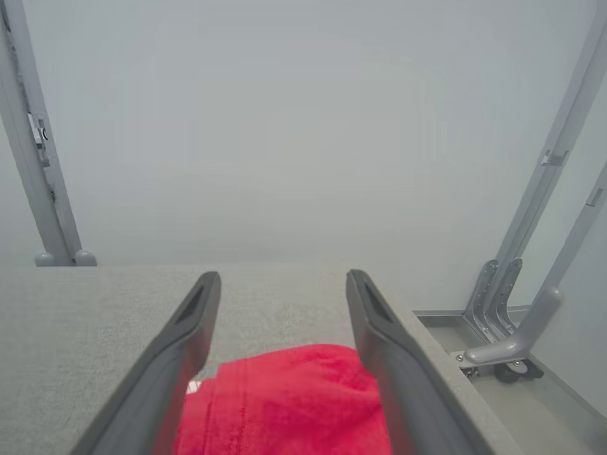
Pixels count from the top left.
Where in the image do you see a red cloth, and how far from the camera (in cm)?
x=285, y=399, 16.4 centimetres
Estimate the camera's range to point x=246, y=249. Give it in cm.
68.5 centimetres.
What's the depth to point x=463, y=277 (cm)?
78.8 centimetres.
